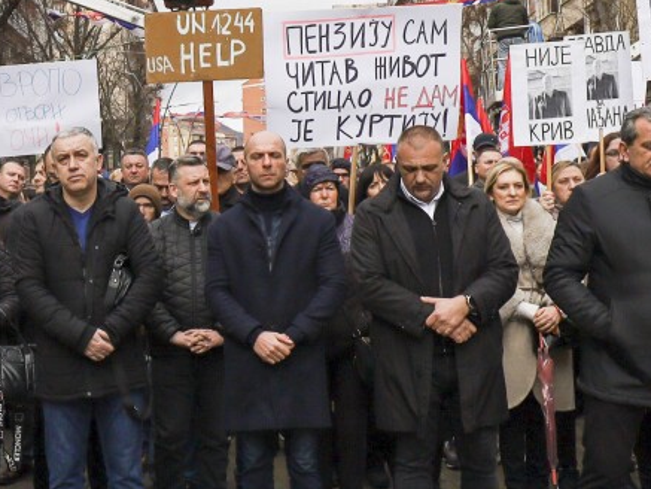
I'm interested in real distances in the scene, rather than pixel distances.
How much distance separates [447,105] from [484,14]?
30171 millimetres

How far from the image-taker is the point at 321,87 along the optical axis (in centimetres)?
734

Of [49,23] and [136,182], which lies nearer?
[136,182]

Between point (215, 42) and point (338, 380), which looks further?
point (215, 42)

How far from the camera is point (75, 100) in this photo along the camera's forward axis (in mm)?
8550

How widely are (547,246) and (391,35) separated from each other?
2.05 meters

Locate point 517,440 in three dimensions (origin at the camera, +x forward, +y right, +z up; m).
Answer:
(6.27, 1.05, -1.11)

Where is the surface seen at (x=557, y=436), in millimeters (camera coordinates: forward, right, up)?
(6821, 1380, -1175)

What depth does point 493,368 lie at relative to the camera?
490 centimetres

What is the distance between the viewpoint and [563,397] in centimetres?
637

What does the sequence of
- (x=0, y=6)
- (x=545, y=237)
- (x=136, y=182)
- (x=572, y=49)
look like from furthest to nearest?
(x=0, y=6)
(x=572, y=49)
(x=136, y=182)
(x=545, y=237)

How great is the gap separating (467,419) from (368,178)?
12.6 ft

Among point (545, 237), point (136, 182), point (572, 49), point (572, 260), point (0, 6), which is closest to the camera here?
point (572, 260)

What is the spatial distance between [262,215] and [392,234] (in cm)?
60

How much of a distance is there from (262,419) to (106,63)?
3337 cm

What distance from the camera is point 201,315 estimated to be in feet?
18.0

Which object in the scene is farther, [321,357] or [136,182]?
[136,182]

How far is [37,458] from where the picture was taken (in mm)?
6110

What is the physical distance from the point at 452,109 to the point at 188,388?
3.03 meters

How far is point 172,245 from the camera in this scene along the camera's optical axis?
18.1 feet

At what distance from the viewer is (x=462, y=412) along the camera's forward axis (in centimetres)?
481

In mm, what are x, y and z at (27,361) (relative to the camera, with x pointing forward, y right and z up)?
(5062, -1478, -581)

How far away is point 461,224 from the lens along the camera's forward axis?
4937 millimetres
